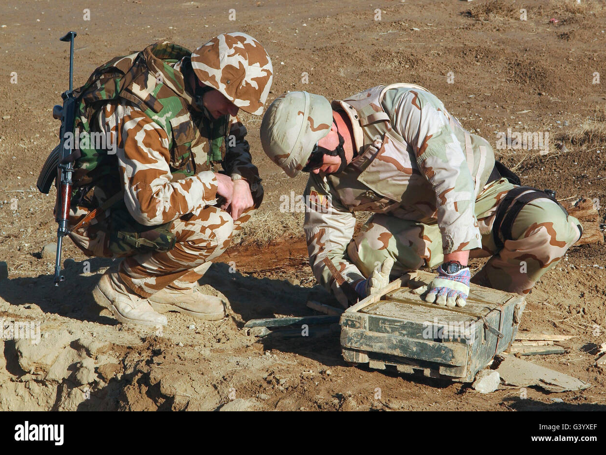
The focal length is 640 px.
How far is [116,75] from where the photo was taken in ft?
11.6

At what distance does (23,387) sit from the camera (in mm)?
3735

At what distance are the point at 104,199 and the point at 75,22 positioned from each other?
28.9 ft

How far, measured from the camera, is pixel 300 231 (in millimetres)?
5656

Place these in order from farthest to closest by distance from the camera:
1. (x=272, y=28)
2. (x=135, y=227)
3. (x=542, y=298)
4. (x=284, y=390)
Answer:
(x=272, y=28) → (x=542, y=298) → (x=135, y=227) → (x=284, y=390)

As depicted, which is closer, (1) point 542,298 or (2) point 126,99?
(2) point 126,99

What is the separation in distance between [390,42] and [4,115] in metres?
6.23

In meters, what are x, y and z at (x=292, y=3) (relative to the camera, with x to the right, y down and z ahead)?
(-0.20, -4.39, 12.56)

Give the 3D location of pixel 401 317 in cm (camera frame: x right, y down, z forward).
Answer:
(47, 43, 309)

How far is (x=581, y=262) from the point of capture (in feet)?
16.5

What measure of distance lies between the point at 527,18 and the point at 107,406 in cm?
1145

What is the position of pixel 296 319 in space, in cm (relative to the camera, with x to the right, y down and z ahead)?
(-4, 54, 378)

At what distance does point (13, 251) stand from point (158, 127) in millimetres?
2994

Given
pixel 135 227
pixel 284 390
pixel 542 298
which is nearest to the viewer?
pixel 284 390

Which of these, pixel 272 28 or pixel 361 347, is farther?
pixel 272 28

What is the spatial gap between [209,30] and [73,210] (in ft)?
25.8

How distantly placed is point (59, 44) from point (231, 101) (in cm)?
820

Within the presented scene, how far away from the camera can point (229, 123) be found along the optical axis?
4107 mm

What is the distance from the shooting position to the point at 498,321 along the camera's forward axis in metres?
3.23

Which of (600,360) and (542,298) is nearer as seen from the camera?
(600,360)

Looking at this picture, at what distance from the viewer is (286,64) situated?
10056 millimetres

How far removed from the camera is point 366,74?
9949 millimetres

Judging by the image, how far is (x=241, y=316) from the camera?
4197mm
